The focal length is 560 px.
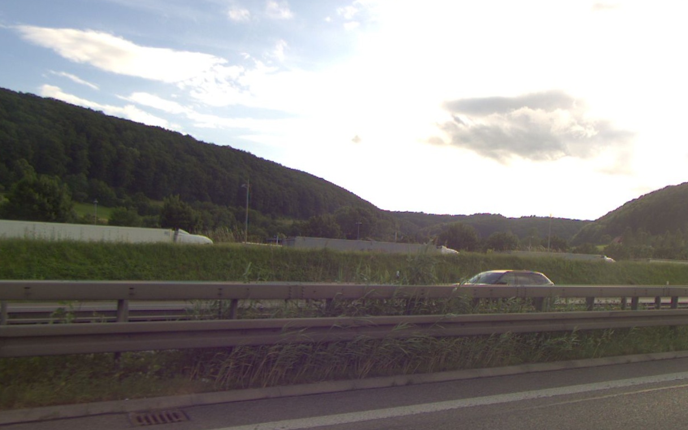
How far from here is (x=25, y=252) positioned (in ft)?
80.4

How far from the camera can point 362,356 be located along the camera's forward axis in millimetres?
7170

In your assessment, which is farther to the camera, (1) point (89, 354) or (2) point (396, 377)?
(2) point (396, 377)

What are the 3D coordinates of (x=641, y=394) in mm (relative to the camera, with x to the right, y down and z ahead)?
(3645, 2104, 6512)

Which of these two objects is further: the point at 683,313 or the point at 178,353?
the point at 683,313

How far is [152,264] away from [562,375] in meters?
22.1

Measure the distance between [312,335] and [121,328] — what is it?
2212 millimetres

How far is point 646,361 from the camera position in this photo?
8690 mm

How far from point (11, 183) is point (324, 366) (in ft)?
221

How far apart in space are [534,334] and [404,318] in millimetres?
2569

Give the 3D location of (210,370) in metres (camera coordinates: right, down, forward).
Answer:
(-1.63, 1.84, 6.76)

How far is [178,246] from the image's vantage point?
27870 mm

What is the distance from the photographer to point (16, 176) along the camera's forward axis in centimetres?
6369

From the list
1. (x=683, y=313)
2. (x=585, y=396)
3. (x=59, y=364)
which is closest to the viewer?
(x=59, y=364)

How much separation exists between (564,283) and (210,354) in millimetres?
6184

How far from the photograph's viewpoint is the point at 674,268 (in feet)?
155

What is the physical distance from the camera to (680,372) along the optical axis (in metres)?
7.84

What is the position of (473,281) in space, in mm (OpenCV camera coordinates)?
(2265, 1105, 9550)

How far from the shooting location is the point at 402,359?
7.55m

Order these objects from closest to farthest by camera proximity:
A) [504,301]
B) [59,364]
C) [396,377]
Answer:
[59,364], [396,377], [504,301]

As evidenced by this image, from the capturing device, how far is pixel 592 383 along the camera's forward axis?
7066 millimetres

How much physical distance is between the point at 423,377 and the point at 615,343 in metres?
4.51

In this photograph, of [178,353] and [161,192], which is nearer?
[178,353]
